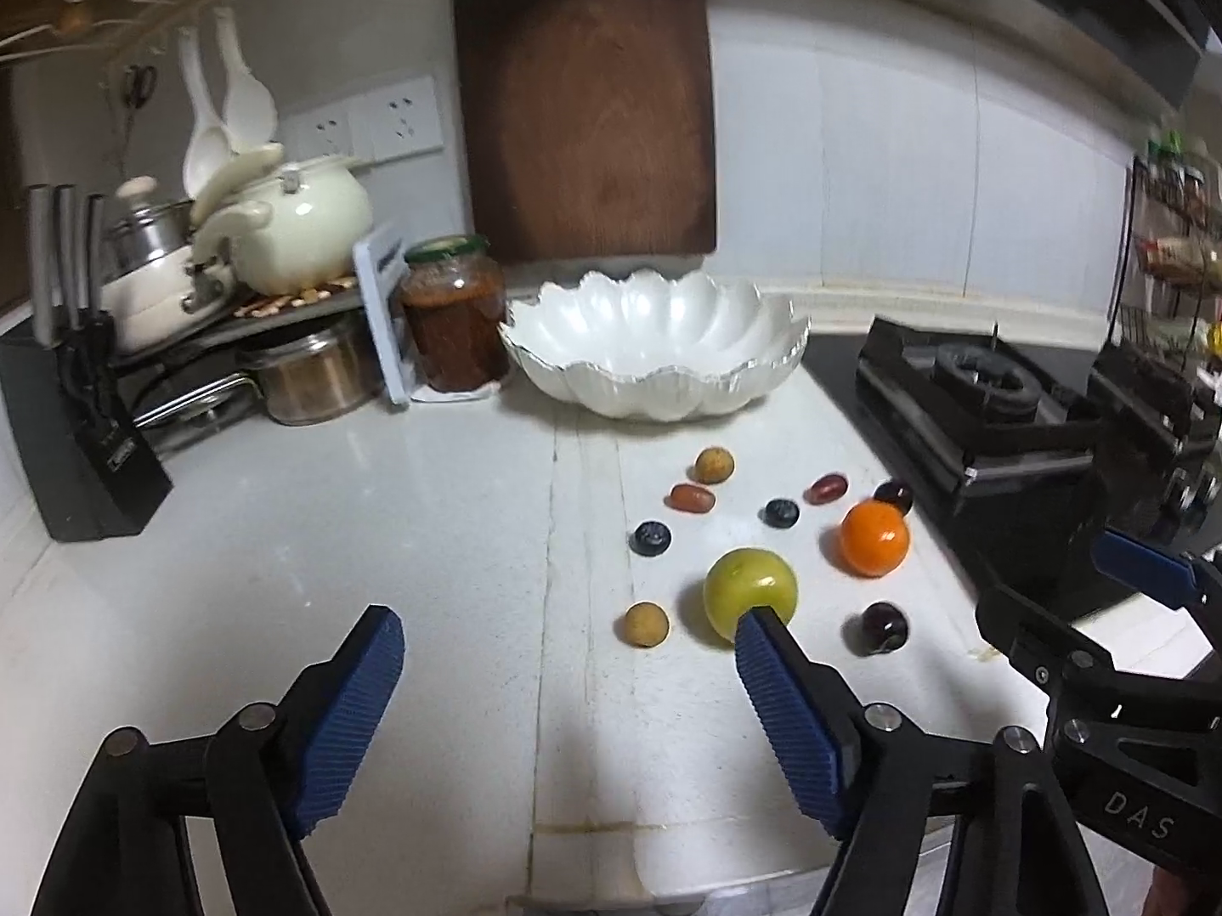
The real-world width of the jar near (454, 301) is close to 95 mm.
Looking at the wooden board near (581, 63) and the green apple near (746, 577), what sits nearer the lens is the green apple.
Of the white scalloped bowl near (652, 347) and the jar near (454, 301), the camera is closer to the jar.
